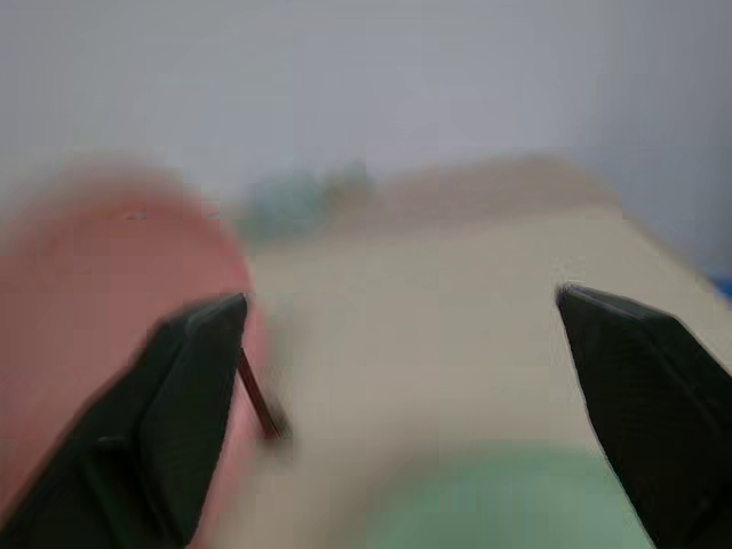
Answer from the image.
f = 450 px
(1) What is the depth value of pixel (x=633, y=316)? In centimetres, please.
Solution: 7.5 centimetres.
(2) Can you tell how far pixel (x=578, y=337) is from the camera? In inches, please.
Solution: 3.7 inches.
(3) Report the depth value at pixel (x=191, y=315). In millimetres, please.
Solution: 79 millimetres.
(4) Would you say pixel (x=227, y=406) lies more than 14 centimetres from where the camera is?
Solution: No.
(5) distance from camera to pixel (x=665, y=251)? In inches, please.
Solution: 15.6 inches.
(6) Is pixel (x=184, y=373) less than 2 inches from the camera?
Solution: No.
